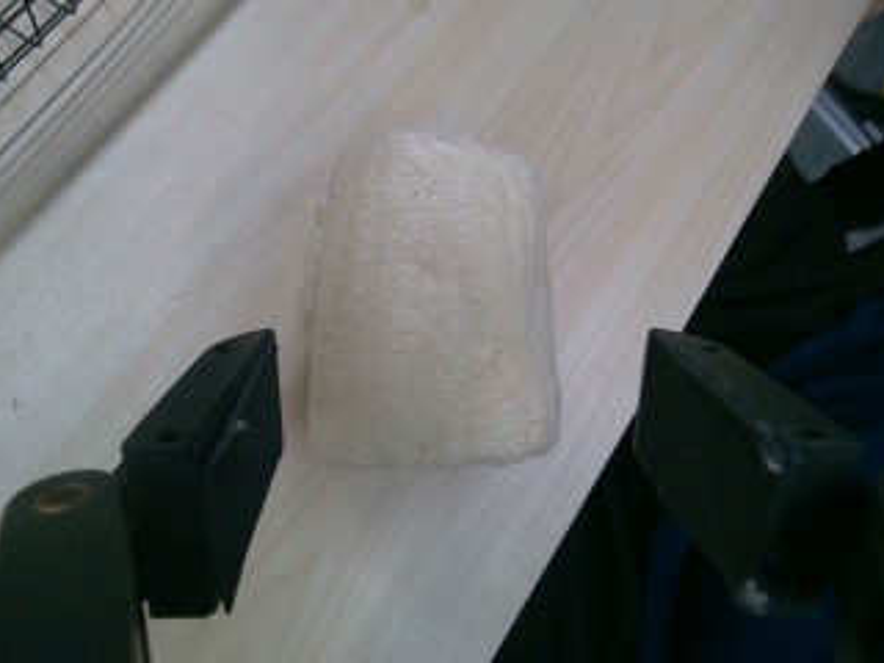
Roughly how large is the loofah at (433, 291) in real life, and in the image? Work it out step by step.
Physical size ≈ 7.7 cm
Edge pixels: (433, 131), (433, 465)
Size in the image = 465 − 131 = 334 px
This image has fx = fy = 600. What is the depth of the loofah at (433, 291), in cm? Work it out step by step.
Depth = focal length × physical size / size in the image = 600 × 7.7 / 334 = 13.8 cm
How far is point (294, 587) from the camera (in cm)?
17.7
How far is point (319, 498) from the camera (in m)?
0.181
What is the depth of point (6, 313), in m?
0.155
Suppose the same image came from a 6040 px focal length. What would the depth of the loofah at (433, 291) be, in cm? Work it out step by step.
Depth = focal length × physical size / size in the image = 6040 × 7.7 / 334 = 139.2 cm
